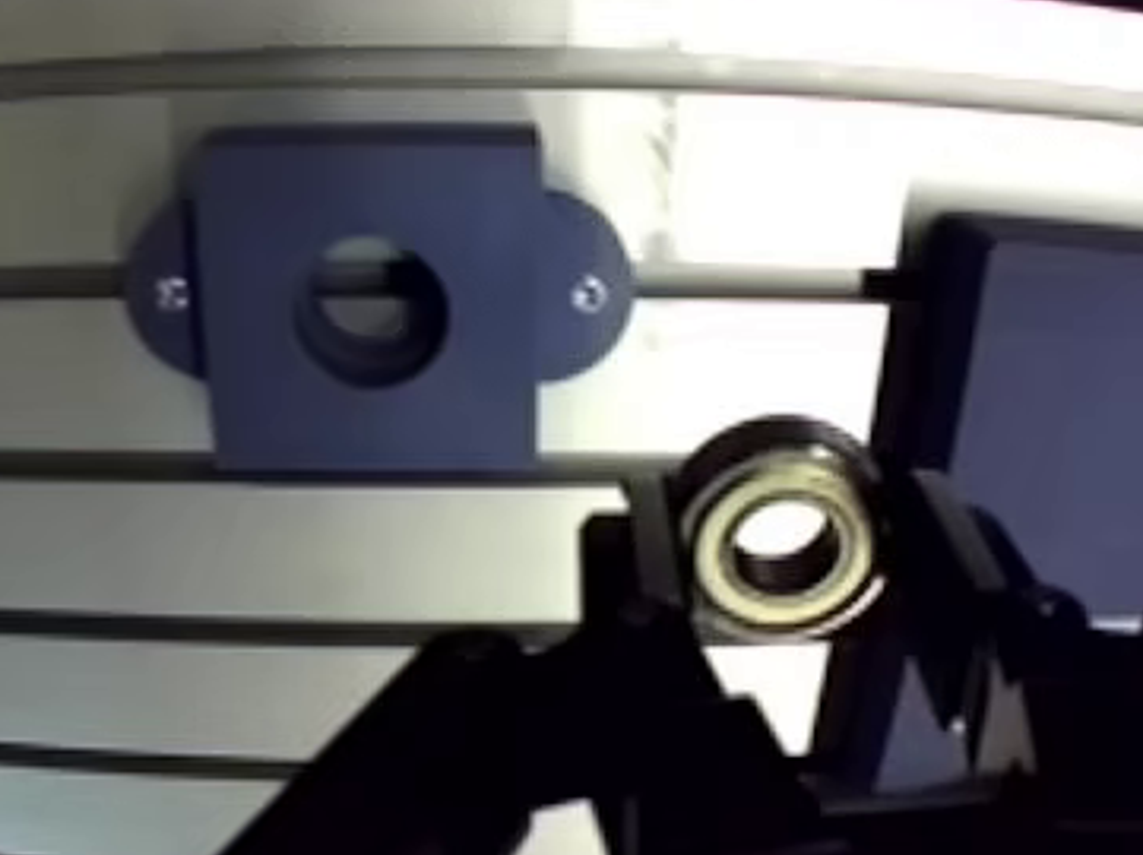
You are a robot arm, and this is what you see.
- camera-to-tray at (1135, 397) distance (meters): 0.303
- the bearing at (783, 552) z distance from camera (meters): 0.187
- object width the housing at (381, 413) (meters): 0.078
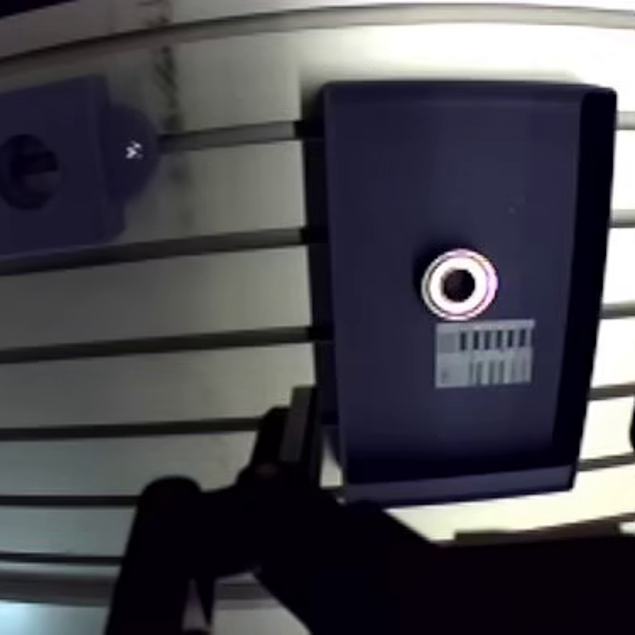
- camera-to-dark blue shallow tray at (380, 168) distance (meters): 0.284
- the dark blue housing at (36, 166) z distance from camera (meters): 0.272
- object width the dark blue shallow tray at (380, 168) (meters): 0.139
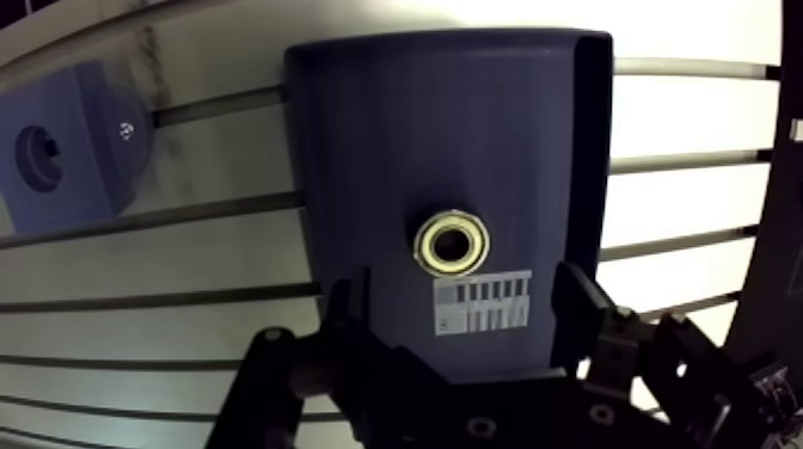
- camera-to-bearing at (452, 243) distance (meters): 0.210
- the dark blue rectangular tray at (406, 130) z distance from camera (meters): 0.192
